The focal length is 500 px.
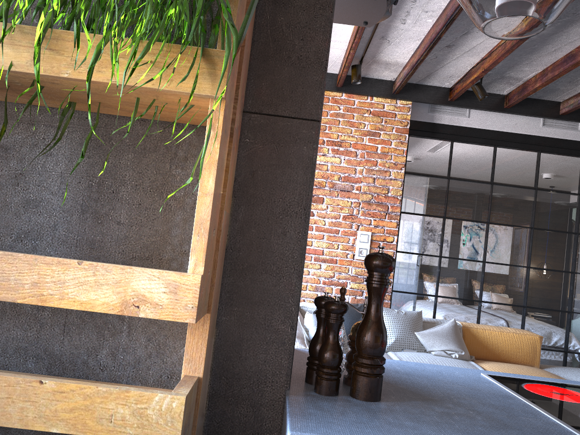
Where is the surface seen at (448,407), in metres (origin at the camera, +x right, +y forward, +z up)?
(0.29, 0.93, -0.35)

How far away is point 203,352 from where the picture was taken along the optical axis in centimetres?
82

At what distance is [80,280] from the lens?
71 centimetres

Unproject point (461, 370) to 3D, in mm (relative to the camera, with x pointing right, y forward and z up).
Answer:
(438, 1280, -382)

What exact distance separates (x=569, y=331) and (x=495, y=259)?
3.17 feet

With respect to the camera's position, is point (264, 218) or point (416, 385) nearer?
point (264, 218)

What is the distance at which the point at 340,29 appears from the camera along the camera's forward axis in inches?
145

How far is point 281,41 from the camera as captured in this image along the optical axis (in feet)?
3.12

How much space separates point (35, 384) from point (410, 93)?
4.37 m

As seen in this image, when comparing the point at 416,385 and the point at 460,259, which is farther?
the point at 460,259

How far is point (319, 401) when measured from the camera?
2.85 ft

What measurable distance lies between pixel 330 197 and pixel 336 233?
13.0 inches

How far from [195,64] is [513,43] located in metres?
3.19

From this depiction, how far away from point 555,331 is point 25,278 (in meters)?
5.05

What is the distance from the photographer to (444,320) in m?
4.31

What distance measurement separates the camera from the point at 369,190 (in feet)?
15.0

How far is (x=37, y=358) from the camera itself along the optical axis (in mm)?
910

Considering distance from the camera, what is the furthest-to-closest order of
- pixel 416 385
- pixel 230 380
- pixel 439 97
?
pixel 439 97 > pixel 416 385 > pixel 230 380

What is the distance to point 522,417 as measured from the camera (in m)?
0.92

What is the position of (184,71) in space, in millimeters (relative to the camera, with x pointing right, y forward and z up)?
(-153, 729, 217)

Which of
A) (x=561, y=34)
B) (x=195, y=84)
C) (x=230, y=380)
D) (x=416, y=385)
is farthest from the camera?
(x=561, y=34)

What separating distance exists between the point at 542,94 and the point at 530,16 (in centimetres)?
385
